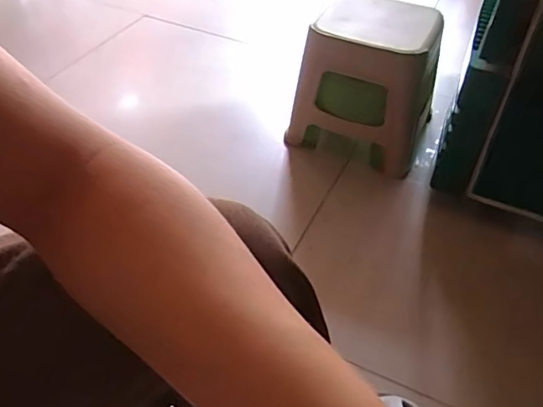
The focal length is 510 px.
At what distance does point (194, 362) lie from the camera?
23.3 cm

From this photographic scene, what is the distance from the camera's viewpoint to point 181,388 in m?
0.237

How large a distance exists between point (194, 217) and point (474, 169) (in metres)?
0.833

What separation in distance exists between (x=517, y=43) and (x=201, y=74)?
94.5 cm

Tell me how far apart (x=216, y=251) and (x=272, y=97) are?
1366mm

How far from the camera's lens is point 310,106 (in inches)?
43.61

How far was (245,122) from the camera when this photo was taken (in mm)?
1478

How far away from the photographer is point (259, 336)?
0.209 meters

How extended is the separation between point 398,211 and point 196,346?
0.856m

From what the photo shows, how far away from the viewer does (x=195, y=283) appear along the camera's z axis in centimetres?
23.4

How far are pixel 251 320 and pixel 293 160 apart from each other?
1.001 metres

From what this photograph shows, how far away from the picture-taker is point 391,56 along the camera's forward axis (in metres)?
0.952

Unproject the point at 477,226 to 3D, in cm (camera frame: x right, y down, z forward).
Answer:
(39.5, 4.5, 97.1)

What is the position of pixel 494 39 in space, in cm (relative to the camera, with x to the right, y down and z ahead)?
(39.0, -28.7, 87.5)

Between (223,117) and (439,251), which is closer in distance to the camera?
(439,251)

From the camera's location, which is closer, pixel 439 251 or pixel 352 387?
pixel 352 387

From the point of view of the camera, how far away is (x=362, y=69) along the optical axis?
99.3cm

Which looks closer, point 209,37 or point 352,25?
point 352,25

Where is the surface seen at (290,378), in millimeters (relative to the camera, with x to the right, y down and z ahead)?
(7, 67, 197)

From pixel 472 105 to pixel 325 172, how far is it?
14.92 inches

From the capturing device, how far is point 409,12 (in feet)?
3.417

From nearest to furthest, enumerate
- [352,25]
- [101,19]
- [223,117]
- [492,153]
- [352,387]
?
1. [352,387]
2. [492,153]
3. [352,25]
4. [223,117]
5. [101,19]

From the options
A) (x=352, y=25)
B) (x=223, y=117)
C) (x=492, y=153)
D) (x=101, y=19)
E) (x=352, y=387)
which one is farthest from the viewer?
(x=101, y=19)
